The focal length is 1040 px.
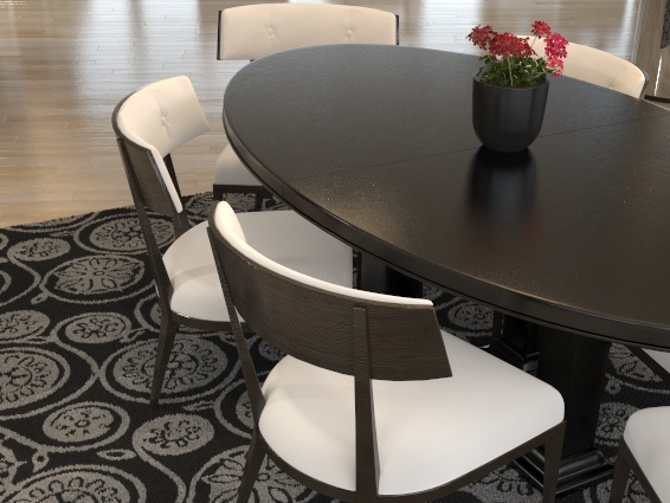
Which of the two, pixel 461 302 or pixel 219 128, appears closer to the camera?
pixel 461 302

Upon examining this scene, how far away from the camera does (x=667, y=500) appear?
2.00 metres

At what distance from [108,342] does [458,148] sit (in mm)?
1288

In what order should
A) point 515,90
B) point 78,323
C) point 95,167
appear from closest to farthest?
point 515,90 < point 78,323 < point 95,167

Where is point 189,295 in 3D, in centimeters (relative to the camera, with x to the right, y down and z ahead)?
(-37, 11, 272)

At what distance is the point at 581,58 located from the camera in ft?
11.1

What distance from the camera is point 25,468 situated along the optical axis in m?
2.64

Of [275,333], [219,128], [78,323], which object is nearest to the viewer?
[275,333]

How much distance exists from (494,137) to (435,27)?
4.66 m

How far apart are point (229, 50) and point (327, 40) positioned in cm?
36

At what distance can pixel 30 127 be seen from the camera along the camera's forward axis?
5.10 m

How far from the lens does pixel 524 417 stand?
2181 mm

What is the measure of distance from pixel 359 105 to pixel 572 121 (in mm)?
574

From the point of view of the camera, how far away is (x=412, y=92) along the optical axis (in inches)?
119

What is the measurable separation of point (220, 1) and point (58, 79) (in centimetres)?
209

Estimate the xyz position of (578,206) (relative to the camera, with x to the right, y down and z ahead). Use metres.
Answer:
(0.53, -0.10, 2.28)

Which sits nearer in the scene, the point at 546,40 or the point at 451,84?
the point at 546,40

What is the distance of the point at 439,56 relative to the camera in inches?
133

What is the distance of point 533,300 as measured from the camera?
74.3 inches

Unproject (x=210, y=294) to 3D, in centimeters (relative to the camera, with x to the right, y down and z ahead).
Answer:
(-32, 11, 270)

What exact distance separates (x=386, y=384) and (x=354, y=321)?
1.46ft

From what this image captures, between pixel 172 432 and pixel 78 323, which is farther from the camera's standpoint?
pixel 78 323

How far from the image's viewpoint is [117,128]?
2610mm
